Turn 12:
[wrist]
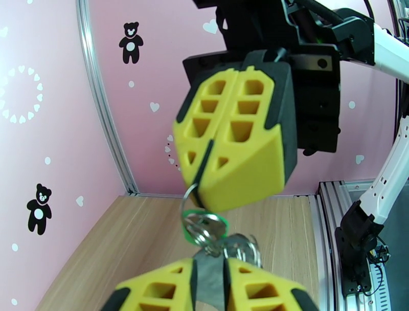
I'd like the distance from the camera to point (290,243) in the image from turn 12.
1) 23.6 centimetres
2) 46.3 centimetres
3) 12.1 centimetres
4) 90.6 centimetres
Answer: 2) 46.3 centimetres
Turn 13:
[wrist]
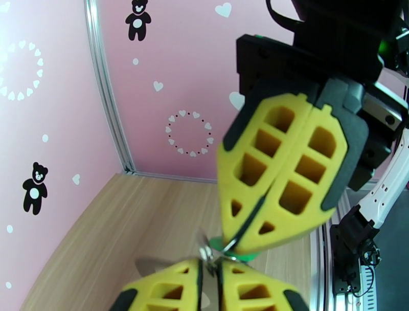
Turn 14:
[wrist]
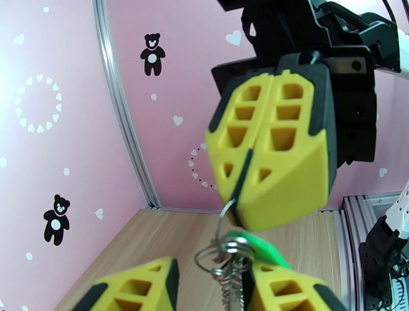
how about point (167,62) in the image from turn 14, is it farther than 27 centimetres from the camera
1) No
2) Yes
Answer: 2) Yes
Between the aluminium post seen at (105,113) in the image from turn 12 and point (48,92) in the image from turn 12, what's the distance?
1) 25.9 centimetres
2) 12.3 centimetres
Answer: 1) 25.9 centimetres
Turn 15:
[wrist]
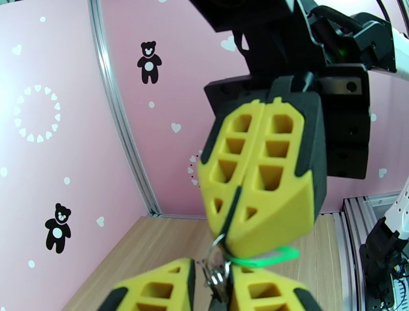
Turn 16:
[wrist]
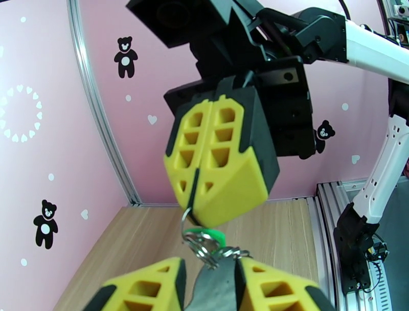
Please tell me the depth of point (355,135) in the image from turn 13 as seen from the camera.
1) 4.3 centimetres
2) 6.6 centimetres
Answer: 2) 6.6 centimetres
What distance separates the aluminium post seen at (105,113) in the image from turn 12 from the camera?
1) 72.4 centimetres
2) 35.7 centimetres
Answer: 1) 72.4 centimetres
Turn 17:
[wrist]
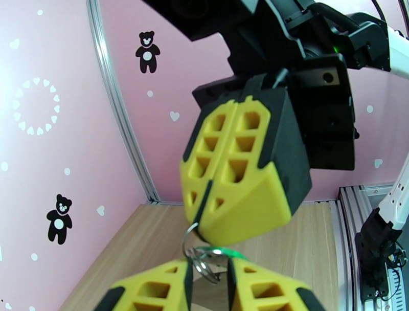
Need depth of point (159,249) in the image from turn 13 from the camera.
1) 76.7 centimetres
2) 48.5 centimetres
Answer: 2) 48.5 centimetres
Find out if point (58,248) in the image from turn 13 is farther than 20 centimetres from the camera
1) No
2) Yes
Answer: 2) Yes
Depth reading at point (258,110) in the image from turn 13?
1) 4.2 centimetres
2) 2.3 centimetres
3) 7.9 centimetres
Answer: 3) 7.9 centimetres
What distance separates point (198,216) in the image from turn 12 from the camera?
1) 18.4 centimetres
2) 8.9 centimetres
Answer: 2) 8.9 centimetres
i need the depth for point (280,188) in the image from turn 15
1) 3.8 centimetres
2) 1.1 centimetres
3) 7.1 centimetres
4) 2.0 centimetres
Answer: 3) 7.1 centimetres
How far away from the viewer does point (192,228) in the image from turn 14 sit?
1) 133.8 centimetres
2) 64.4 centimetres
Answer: 2) 64.4 centimetres
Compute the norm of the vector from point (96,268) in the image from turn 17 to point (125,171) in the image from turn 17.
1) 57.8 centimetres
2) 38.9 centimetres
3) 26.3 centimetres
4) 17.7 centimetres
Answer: 2) 38.9 centimetres
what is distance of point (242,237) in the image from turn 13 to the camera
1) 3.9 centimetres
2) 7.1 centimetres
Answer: 2) 7.1 centimetres
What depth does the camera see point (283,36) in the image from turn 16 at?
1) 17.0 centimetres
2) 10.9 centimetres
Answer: 1) 17.0 centimetres
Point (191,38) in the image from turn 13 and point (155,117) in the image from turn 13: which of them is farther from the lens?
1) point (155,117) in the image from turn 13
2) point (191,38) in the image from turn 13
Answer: 1) point (155,117) in the image from turn 13
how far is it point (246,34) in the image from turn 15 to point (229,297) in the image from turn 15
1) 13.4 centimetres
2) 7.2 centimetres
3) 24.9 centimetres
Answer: 1) 13.4 centimetres
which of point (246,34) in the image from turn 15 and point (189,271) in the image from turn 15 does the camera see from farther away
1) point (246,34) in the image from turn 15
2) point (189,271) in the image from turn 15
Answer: 1) point (246,34) in the image from turn 15
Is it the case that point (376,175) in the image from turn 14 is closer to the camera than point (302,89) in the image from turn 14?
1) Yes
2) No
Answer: 2) No
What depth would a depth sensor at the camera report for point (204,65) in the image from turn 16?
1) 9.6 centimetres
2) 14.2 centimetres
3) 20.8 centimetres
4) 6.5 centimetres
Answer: 2) 14.2 centimetres
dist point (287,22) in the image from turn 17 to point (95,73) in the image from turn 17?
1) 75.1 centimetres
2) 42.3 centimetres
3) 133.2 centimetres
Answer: 1) 75.1 centimetres
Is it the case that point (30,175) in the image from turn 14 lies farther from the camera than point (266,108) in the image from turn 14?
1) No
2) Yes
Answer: 2) Yes
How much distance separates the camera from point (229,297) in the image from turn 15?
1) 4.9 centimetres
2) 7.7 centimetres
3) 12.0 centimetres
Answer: 2) 7.7 centimetres
